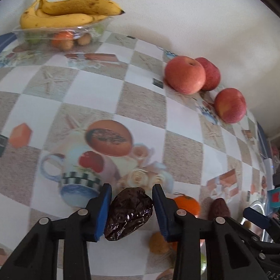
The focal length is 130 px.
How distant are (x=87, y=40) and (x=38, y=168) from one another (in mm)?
236

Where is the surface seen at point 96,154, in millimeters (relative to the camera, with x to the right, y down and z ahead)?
(-45, 15, 132)

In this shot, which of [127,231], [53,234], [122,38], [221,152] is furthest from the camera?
[122,38]

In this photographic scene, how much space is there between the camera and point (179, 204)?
0.395 ft

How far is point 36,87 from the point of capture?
0.130m

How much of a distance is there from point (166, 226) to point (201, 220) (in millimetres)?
24

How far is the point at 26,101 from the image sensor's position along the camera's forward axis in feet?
0.387

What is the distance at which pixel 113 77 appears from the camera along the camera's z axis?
0.586 feet

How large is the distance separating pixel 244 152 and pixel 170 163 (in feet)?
0.757

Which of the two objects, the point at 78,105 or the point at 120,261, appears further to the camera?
the point at 78,105

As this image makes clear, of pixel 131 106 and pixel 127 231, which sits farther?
pixel 131 106

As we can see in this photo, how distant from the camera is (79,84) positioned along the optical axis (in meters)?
0.154

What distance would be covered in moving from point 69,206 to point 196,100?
0.270m

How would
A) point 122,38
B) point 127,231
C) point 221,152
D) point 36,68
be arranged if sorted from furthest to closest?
point 122,38
point 221,152
point 36,68
point 127,231

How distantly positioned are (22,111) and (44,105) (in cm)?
3.2

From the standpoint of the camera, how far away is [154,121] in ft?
0.565

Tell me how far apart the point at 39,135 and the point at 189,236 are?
6.26 inches

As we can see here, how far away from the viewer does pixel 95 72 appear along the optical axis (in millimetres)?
172

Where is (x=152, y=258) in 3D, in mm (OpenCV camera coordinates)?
(17, 136, 109)

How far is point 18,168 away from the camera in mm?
93

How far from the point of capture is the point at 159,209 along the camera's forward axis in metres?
0.087

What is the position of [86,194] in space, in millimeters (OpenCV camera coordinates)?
(-52, 53, 115)

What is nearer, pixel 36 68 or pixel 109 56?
pixel 36 68
